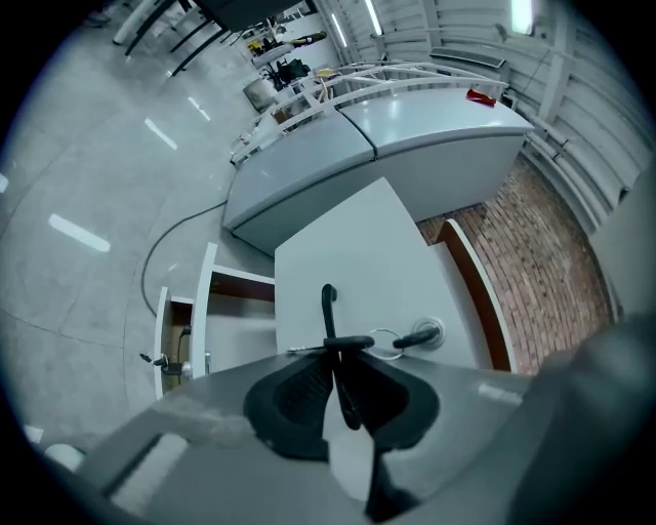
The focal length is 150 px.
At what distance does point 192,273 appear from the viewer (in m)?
0.405

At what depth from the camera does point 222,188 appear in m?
0.625

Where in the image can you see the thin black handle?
(328, 309)

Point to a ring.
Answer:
(383, 344)

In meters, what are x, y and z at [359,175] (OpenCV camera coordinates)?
(0.094, -0.312, 0.487)

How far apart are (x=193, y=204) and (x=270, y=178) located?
12.66 inches

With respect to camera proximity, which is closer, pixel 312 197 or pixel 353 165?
pixel 353 165

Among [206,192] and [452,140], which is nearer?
[452,140]

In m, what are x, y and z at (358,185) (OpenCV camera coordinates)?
(0.095, -0.296, 0.524)

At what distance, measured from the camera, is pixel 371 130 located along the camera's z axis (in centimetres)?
43.1

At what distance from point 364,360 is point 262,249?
80.0 cm

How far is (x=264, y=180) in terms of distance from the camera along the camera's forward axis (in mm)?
540

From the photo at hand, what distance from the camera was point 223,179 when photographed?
0.641 metres

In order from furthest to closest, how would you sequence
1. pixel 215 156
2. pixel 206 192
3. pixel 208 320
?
pixel 215 156 > pixel 206 192 > pixel 208 320

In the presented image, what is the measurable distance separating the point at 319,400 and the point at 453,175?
84.6cm

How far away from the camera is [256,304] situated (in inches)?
12.73

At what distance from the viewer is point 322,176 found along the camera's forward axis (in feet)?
1.550

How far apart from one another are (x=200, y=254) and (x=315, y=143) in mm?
604

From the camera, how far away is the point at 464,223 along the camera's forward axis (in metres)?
0.761
